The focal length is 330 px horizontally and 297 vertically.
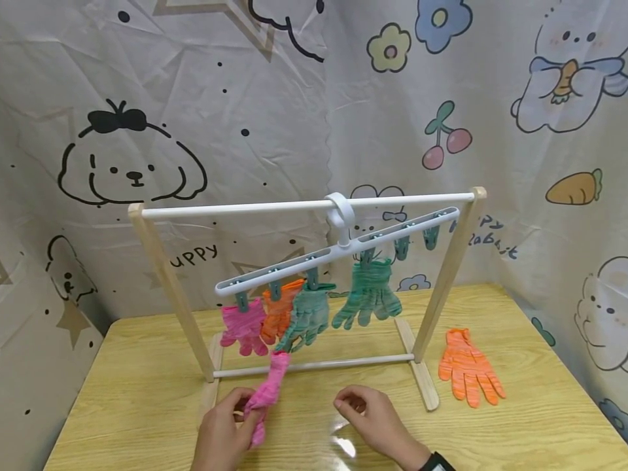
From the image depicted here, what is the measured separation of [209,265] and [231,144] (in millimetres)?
305

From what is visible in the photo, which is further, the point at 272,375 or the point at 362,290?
the point at 362,290

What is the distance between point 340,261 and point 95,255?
0.520 m

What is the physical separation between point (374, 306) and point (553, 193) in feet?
1.476

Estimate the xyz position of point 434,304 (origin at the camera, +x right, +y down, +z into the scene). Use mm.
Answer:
(213, 135, 567)

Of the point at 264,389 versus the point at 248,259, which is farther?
the point at 248,259

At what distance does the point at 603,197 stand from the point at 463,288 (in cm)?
41.9

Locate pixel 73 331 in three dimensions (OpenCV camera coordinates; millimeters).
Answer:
(-465, 207, 648)

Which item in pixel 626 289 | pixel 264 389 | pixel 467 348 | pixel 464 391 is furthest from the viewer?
pixel 467 348

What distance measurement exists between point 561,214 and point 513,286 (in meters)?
0.256

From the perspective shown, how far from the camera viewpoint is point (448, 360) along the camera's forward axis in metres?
0.686

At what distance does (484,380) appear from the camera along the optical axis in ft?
2.146

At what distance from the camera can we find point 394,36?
464mm

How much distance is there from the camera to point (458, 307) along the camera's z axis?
2.719 feet

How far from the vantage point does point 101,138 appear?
524 millimetres

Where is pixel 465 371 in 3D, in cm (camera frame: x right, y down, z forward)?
(31.8, 31.7, 67.3)

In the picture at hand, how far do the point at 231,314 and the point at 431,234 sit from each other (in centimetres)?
34.2

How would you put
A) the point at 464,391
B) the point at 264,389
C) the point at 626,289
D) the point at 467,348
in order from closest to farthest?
the point at 264,389, the point at 626,289, the point at 464,391, the point at 467,348

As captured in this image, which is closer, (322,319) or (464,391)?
(322,319)

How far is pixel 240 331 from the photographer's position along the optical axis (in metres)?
0.517

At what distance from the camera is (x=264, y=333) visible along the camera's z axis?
563mm

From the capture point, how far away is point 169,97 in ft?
1.661

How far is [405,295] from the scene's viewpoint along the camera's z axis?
0.833m
